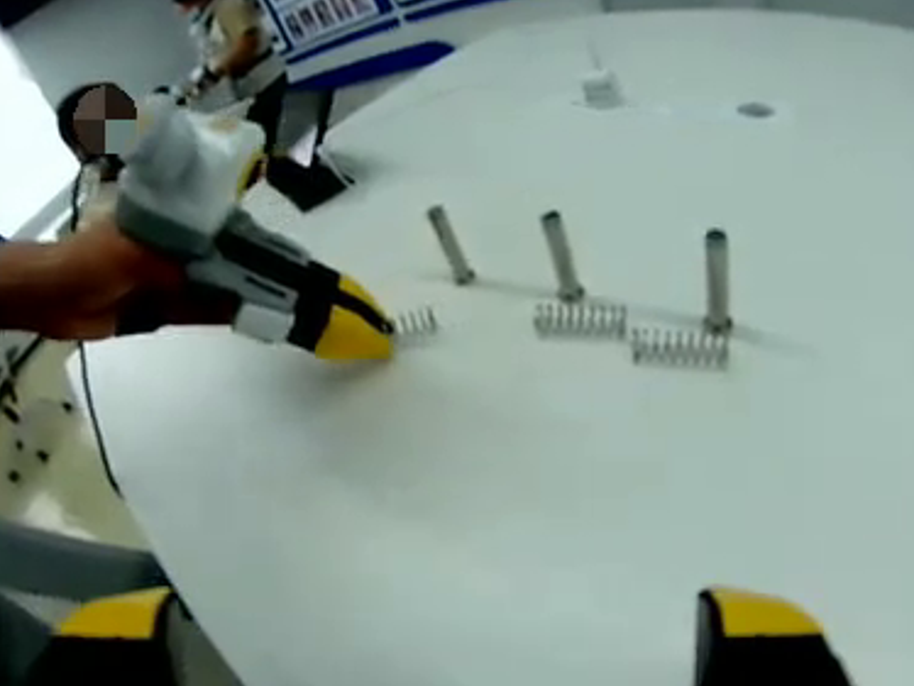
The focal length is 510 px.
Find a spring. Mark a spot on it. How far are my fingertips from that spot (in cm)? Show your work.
Where the fingertips would meet: pixel (456, 592), depth ~ 12.5 cm
Spring: pixel (582, 321), depth ~ 28.1 cm
Ahead = object depth - fingertip depth = 28.1 - 12.5 = 15.6 cm
Right of the fingertips ~ 7.6 cm
Down from the fingertips ~ -8.3 cm
Straight-line distance = sqrt(ahead**2 + right**2 + down**2) = sqrt(15.6**2 + 7.6**2 + (-8.3)**2) = 19.2 cm
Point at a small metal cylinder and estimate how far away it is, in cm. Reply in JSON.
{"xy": [463, 272], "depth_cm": 34.6}
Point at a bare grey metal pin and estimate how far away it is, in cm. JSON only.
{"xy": [717, 252], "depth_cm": 21.0}
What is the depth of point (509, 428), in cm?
25.2
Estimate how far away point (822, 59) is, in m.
0.44
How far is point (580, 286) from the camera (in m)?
0.30
